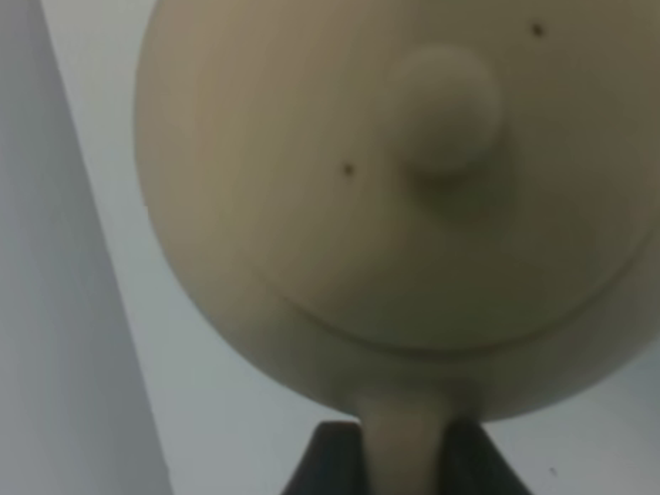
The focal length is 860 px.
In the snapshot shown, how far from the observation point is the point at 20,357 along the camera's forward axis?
0.311 metres

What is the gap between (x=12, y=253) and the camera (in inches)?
12.12

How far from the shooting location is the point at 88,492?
0.332 m

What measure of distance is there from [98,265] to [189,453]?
0.079 meters

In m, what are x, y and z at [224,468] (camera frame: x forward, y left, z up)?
(0.325, 0.039, -0.082)

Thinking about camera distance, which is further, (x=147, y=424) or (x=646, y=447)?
(x=147, y=424)

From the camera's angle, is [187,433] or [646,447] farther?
[187,433]

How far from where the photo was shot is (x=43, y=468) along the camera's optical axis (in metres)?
0.319

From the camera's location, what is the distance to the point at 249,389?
303mm

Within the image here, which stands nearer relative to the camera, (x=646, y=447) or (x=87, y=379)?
(x=646, y=447)

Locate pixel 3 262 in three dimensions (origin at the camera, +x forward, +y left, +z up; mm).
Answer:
(305, 111, -5)

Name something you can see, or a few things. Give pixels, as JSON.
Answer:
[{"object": "brown teapot", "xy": [448, 157]}]

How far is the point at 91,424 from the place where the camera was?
331mm

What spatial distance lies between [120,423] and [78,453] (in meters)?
0.018

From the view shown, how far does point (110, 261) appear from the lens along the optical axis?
1.075ft

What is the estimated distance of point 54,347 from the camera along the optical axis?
1.050 ft

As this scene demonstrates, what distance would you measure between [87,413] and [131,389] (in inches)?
0.73

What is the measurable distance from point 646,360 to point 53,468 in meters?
0.212
